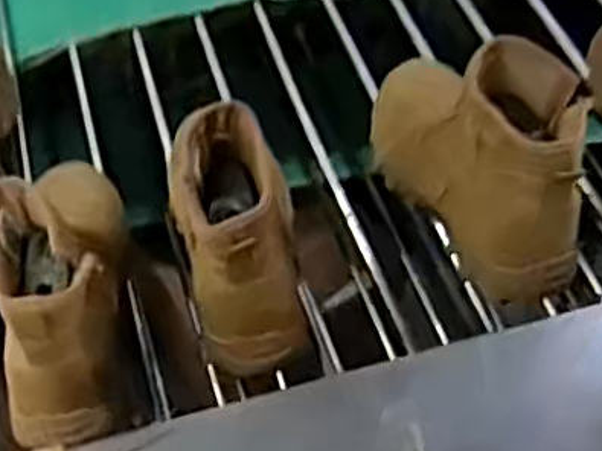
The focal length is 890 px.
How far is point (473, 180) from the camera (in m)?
0.675
